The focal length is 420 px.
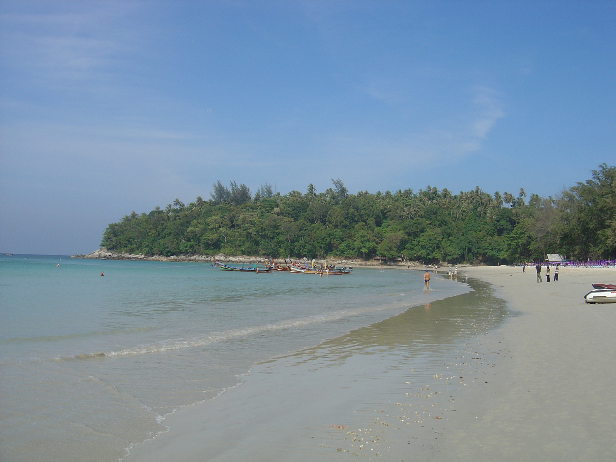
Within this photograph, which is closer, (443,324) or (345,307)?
(443,324)

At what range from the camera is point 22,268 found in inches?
2793

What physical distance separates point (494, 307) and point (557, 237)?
5700 centimetres

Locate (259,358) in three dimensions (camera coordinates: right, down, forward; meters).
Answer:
(-1.15, 2.99, 9.94)

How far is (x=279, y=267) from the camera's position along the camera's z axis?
250 ft

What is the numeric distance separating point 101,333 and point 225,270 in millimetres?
62427

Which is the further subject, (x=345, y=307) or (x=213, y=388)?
(x=345, y=307)

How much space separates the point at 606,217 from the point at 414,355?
59.2 meters

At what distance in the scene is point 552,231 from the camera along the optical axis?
6456 centimetres

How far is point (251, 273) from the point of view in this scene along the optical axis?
68.9 m

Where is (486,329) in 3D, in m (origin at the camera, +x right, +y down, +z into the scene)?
(5.41, 2.99, 12.80)

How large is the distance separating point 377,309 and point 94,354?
1316 cm

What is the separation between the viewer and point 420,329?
13383 mm

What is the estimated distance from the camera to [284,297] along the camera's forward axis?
2755cm

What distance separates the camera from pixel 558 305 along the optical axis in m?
17.9

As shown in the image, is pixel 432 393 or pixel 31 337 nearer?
pixel 432 393

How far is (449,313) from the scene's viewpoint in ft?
57.7

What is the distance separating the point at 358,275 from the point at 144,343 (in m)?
54.7

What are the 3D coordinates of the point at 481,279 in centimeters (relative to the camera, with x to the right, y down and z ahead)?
(2091, 581, 5081)

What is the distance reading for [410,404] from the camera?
6.15 m

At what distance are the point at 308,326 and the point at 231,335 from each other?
9.92ft

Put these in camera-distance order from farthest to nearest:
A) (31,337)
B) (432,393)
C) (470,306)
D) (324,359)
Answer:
(470,306) > (31,337) > (324,359) > (432,393)

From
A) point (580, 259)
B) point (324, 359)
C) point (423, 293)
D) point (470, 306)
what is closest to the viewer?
point (324, 359)
